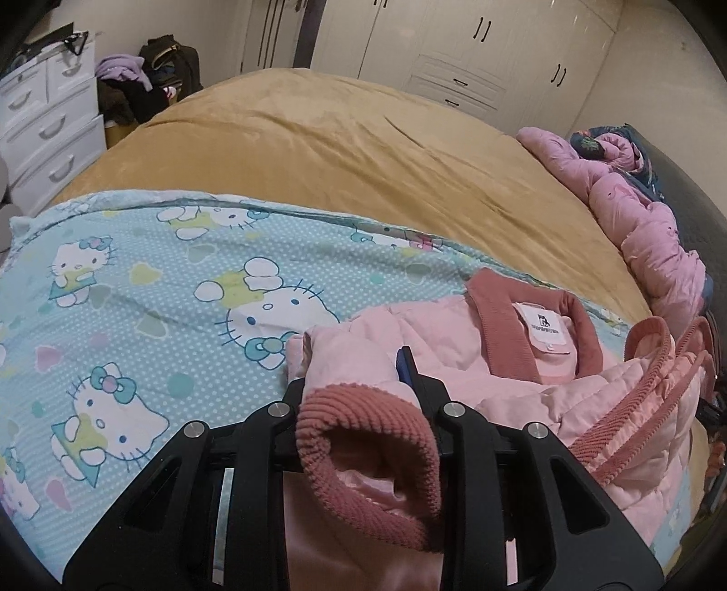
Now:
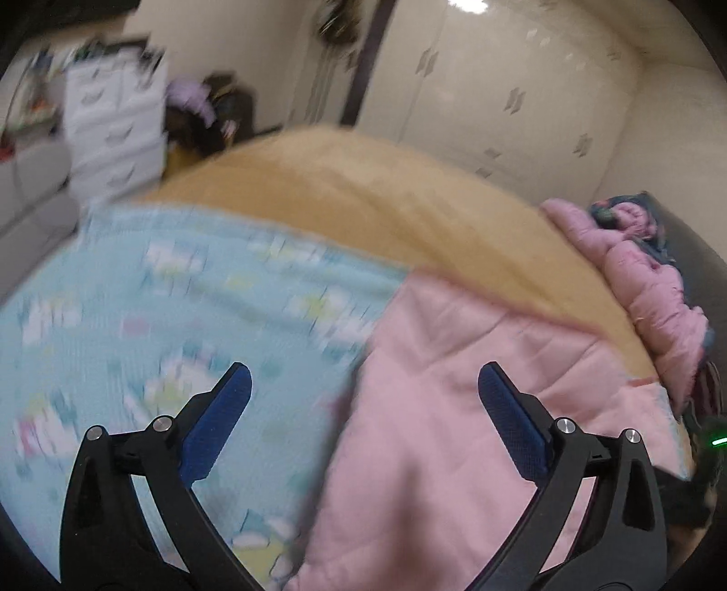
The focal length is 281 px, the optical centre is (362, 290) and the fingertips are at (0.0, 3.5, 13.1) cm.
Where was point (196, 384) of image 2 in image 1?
[107, 418]
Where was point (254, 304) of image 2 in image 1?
[160, 299]
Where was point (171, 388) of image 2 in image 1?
[87, 426]
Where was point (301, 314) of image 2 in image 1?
[214, 302]
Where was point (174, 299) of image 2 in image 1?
[78, 311]
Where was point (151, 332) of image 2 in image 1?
[62, 360]
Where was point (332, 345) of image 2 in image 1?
[255, 339]
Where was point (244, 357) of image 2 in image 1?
[150, 375]
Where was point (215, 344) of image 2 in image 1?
[119, 363]
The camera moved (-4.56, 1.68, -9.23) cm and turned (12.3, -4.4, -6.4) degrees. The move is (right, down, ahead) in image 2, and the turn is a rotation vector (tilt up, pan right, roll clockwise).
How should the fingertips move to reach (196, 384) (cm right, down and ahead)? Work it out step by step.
Match in image 1: (107, 418)
Lens distortion: too large to triangulate
Estimated depth ≈ 21.6 cm
Right of the camera ≈ -15.4 cm
Down from the camera ≈ 8.7 cm
From the fingertips = (right, down, depth) - fingertips = (-15.4, 8.7, 21.6) - (0.0, 3.5, 13.1) = (-15.4, 5.2, 8.5) cm
Between the fingers? no
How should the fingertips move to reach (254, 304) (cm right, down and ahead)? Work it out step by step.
Match in image 1: (160, 299)
Lens distortion: too large to triangulate
Estimated depth ≈ 30.6 cm
Right of the camera ≈ -12.5 cm
Down from the camera ≈ 1.7 cm
From the fingertips = (right, down, depth) - fingertips = (-12.5, 1.7, 30.6) - (0.0, 3.5, 13.1) = (-12.5, -1.8, 17.5) cm
Between the fingers? no
